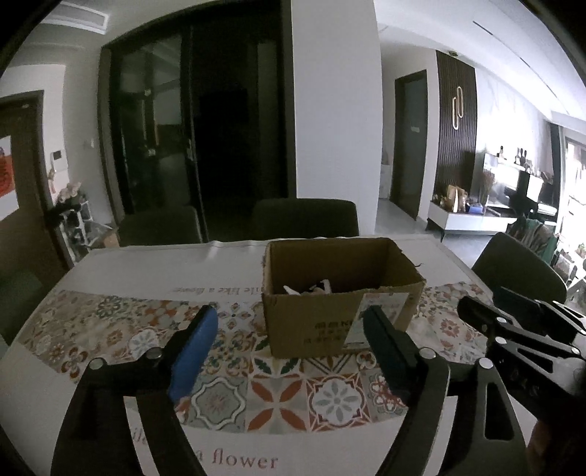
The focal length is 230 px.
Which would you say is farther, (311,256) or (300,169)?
(300,169)

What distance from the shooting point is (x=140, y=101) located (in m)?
1.18

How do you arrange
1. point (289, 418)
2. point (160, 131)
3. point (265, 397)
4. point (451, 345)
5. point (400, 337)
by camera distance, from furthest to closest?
point (160, 131) > point (451, 345) > point (265, 397) > point (289, 418) > point (400, 337)

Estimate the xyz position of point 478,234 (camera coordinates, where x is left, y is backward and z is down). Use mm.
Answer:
(-2550, -2269, -193)

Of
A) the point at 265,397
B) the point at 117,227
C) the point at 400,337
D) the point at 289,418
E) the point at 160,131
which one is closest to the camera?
the point at 400,337

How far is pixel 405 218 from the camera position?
285.4 cm

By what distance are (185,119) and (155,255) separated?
117.5 centimetres

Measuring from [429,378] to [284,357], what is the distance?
32.7cm

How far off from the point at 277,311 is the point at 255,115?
1531 mm

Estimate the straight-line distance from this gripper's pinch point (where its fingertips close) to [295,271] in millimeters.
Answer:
301

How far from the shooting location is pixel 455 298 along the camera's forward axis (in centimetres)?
44.4

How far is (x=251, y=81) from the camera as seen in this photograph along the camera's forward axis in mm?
1265

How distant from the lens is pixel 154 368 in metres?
0.07

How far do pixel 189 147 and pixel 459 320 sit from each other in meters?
1.75

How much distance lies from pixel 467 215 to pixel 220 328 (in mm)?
2695

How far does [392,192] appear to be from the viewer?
136.73 inches

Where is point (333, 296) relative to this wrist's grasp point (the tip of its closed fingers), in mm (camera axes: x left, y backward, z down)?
(-55, -148, 25)

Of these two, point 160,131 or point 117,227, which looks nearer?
point 160,131

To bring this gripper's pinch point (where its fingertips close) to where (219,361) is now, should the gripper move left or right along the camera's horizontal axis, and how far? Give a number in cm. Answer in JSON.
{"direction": "left", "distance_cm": 12.4}

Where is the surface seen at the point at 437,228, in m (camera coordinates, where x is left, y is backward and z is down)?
(-1.748, -2.270, -0.248)

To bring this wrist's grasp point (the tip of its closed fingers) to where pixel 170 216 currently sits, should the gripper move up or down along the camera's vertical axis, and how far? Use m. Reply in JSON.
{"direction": "up", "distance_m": 0.158}

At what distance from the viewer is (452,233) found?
2.08m

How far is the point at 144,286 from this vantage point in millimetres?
529

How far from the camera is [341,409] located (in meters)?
0.27

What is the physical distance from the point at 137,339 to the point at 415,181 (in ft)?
11.04

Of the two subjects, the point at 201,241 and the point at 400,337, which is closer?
the point at 400,337

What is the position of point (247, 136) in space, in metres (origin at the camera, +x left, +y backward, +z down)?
(0.314, -1.465, -0.815)
